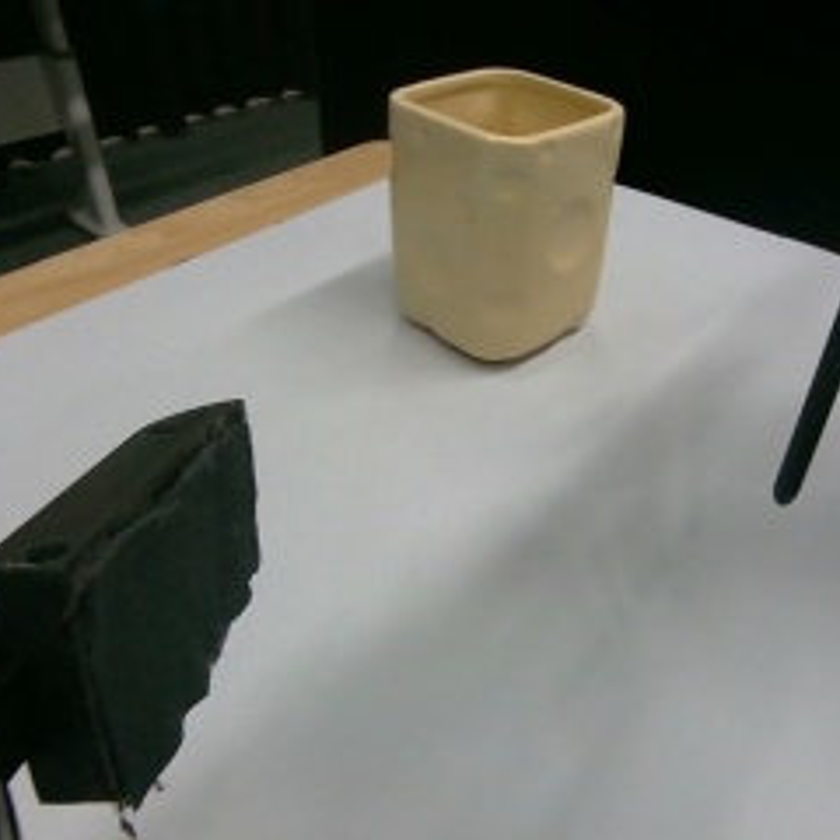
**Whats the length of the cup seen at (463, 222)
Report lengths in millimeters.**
From one end to the other, the cup seen at (463, 222) is roughly 141 millimeters.

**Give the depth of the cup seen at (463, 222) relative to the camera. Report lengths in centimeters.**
The cup seen at (463, 222) appears at a camera distance of 32.2 centimeters.

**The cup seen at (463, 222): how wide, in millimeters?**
To fit around the cup seen at (463, 222), the fingers should spread 98 millimeters.

